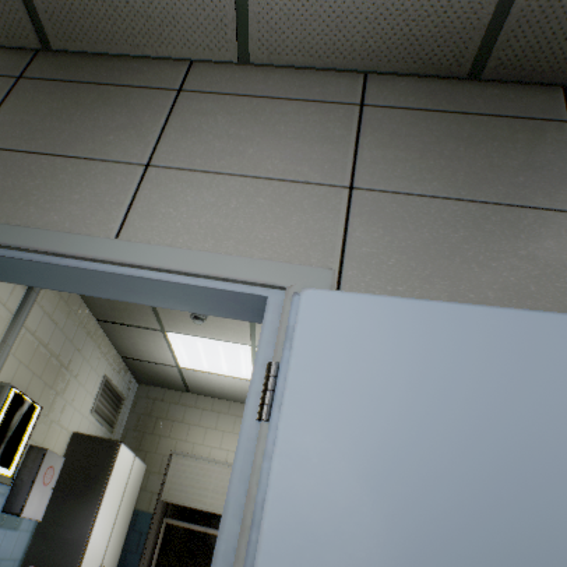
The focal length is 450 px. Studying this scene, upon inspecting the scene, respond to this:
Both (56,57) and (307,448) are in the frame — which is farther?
(56,57)

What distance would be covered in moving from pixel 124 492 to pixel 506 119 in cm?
488

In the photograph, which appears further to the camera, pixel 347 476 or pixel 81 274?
pixel 81 274

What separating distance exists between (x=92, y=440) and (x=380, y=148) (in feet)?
13.5

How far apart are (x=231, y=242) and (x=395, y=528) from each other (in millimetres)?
1028

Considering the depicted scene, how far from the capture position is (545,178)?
1.83 metres

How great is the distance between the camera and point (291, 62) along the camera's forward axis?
2.15m

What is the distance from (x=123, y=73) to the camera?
215 cm

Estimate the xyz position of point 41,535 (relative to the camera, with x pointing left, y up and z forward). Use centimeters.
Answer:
(236, -245, 388)

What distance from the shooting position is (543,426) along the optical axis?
1.14 m

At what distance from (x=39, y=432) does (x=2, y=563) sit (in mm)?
1160

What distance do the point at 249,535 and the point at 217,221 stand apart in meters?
1.06

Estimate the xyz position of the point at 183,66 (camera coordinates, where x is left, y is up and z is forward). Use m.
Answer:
(0.49, 1.02, 2.19)

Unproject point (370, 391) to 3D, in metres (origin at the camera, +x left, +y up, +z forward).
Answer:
(-0.22, -0.29, 1.20)

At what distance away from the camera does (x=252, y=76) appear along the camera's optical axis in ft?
7.06

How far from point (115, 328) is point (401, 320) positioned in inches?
167

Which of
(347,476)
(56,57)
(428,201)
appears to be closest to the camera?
(347,476)

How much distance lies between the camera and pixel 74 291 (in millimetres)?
1672

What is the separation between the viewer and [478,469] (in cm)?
108

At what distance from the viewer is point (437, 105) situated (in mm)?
2055

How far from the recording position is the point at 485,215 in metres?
1.72

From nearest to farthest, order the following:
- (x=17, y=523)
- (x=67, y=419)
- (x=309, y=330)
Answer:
1. (x=309, y=330)
2. (x=17, y=523)
3. (x=67, y=419)
